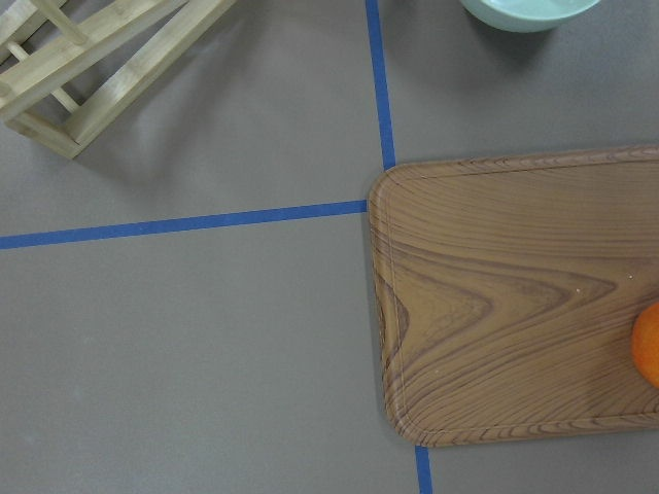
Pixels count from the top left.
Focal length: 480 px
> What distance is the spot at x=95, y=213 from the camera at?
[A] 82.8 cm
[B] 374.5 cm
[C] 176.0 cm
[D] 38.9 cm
D
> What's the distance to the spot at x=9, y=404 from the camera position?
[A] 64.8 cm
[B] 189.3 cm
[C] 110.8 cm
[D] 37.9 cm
D
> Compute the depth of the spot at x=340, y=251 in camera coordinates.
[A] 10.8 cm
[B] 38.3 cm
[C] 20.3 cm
B
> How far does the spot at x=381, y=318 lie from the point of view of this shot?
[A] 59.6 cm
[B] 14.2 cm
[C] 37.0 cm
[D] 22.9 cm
C
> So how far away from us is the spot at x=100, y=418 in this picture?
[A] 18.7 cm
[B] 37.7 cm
B
